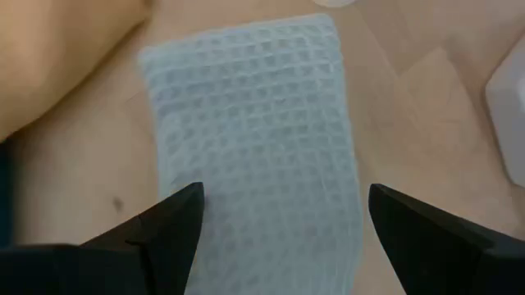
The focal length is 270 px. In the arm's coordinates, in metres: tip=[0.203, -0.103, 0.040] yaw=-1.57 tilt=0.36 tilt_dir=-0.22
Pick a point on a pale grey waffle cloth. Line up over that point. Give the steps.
Pale grey waffle cloth: at (254, 156)
Where the gripper would land: (278, 183)
Error right in the picture ~ -0.013 m
Error up in the picture ~ 0.014 m
Picture right, in the arm's axes = (cos(yaw), sin(yaw)) = (cos(-1.57), sin(-1.57)) = (0.001, -1.000)
Picture up, in the arm's axes = (-sin(yaw), cos(yaw)) = (1.000, 0.001)
Move = error right * picture right + error up * picture up = -0.013 * (0.001, -1.000) + 0.014 * (1.000, 0.001) = (0.014, 0.013) m
Goal = tip + move = (0.203, -0.103) + (0.014, 0.013) = (0.217, -0.090) m
Length of the move = sqrt(0.014**2 + 0.013**2) = 0.019 m
Lined up before the move (within 0.02 m)? 0.019 < 0.02, so yes
